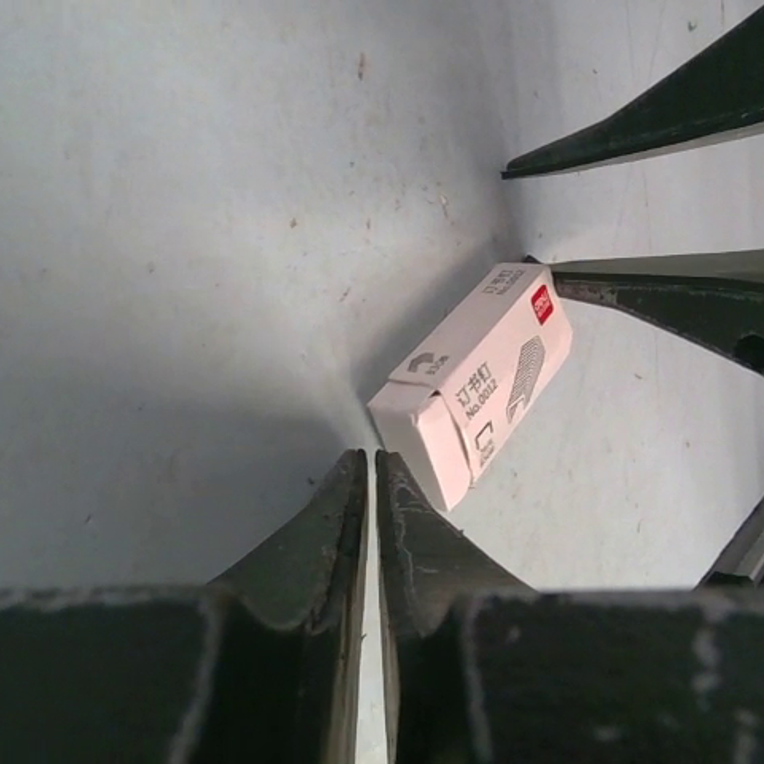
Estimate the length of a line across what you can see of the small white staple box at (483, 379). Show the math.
True span ≈ 3.1 cm
Edge pixels: (431, 334), (523, 414)
Apparent span = √((523 - 431)² + (414 - 334)²) = 122 px
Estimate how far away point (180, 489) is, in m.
0.12
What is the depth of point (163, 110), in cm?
11.8
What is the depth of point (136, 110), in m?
0.12
